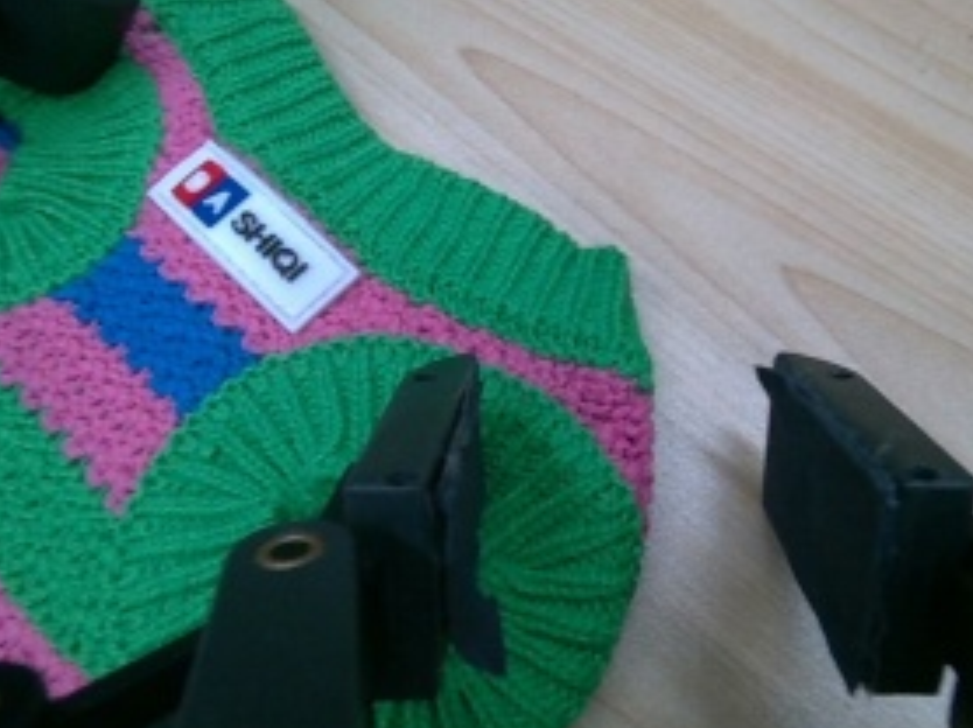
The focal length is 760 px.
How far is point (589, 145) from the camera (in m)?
0.139
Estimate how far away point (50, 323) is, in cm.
10.3
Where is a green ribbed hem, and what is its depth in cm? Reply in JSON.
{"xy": [463, 246], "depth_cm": 11.0}
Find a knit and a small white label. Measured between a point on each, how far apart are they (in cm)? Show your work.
Knit: pixel (85, 418), depth ≈ 9.8 cm
Small white label: pixel (239, 222), depth ≈ 11.1 cm
Gap in the image plane ≈ 3.1 cm
Depth gap = 11.1 - 9.8 = 1.3 cm
Total distance = sqrt(gap in the image plane^2 + depth gap^2) = sqrt(3.1^2 + 1.3^2) = 3.4 cm
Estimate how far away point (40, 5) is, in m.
0.121
